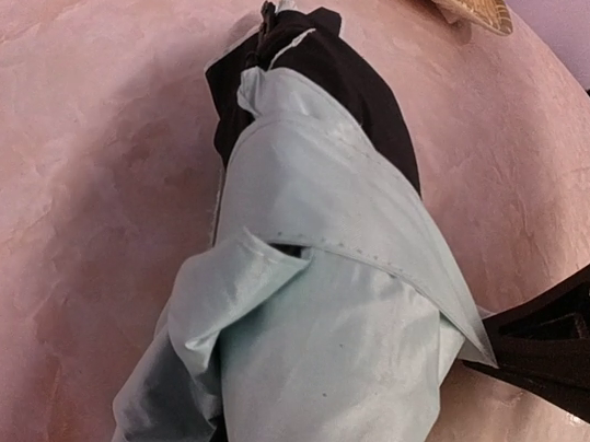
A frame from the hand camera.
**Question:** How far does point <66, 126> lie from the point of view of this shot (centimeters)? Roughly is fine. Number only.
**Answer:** 12

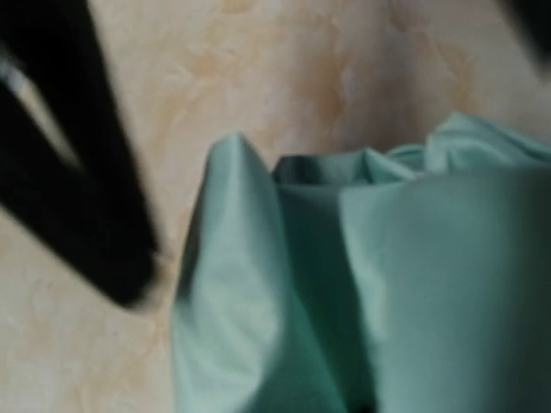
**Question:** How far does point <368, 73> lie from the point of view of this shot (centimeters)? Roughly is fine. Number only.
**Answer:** 16

